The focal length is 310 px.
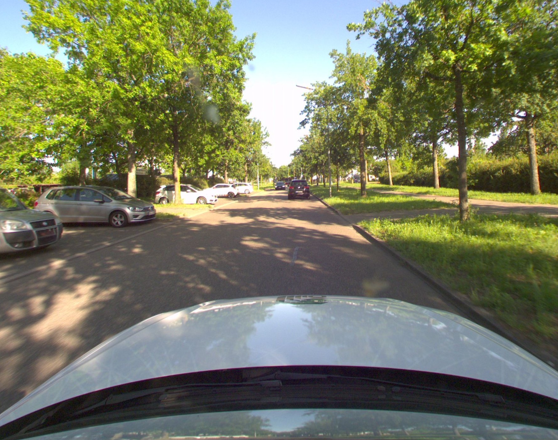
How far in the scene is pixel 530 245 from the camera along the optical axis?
5476 millimetres

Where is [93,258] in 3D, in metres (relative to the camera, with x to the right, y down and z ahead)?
(-4.09, 0.79, 7.23)

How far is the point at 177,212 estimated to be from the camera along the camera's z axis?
15727mm

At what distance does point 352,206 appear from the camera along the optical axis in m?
14.8

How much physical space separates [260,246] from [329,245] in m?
1.60

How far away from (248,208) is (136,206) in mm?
6761

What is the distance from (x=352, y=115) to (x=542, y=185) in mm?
12063

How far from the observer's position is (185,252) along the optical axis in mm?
7084

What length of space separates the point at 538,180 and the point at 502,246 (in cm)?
1719

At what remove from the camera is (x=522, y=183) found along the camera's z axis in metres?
18.9

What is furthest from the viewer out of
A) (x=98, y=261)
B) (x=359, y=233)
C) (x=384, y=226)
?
(x=359, y=233)

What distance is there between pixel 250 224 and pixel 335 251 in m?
4.73

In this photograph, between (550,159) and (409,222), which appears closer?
(409,222)

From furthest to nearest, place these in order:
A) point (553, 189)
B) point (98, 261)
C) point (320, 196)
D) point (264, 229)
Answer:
point (320, 196)
point (553, 189)
point (264, 229)
point (98, 261)

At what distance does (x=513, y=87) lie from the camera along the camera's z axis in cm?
683

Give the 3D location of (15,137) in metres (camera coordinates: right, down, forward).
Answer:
(-10.09, -3.19, 12.10)

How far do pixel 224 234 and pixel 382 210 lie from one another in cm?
715

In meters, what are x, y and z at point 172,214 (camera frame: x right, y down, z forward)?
(-4.82, -0.28, 14.46)

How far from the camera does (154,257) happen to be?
6.86 m

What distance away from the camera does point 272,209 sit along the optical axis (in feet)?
53.6

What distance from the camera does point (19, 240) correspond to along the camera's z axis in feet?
23.4

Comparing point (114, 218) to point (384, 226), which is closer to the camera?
point (384, 226)

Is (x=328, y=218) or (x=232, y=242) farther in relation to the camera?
(x=328, y=218)
